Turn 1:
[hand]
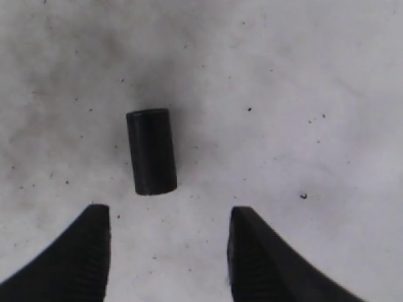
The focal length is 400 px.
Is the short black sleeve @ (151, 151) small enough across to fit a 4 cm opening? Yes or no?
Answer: yes
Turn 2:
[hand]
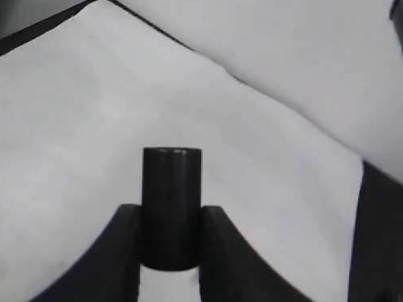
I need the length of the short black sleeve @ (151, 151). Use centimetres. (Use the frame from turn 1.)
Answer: 3.4
